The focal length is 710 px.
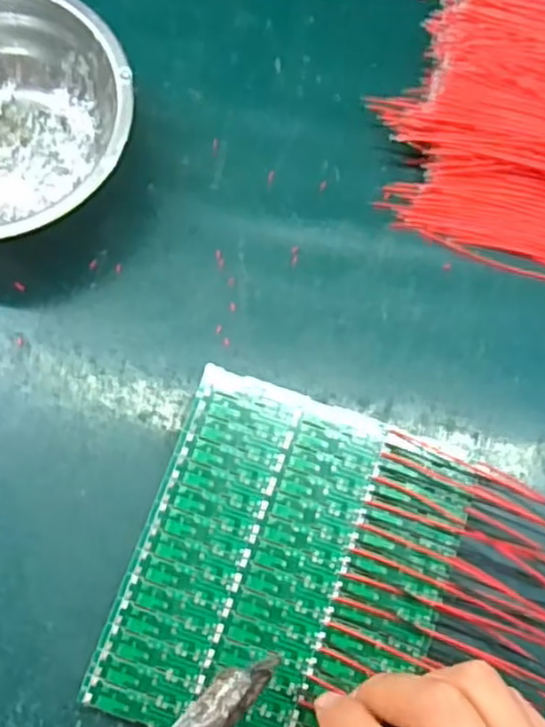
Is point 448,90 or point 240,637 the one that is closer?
point 240,637

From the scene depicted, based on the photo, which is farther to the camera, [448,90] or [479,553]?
[448,90]

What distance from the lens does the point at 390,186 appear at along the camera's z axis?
0.359m

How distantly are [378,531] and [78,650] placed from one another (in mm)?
137

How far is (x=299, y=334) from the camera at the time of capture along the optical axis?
13.31 inches

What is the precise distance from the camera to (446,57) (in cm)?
36.7

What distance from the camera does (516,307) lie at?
34.3 cm

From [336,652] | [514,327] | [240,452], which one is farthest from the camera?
[514,327]

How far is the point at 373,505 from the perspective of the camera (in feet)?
0.970

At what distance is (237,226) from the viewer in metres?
0.357

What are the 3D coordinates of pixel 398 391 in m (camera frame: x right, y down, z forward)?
(0.058, 0.015, 0.328)

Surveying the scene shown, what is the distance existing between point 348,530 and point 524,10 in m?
0.265

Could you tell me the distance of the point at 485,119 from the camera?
1.149ft

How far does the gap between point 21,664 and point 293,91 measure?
0.302 m

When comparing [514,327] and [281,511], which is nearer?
[281,511]

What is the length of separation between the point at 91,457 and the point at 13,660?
9.4cm

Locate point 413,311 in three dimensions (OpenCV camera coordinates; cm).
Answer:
(6.6, -2.2, 34.3)

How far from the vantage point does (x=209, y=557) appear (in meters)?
0.287

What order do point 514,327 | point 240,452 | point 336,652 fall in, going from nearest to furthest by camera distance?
point 336,652, point 240,452, point 514,327

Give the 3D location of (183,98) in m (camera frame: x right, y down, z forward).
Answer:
(-0.045, -0.129, 0.382)

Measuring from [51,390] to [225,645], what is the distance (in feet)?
0.464

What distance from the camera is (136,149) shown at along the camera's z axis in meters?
0.371

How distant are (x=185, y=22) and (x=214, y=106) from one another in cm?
5.0
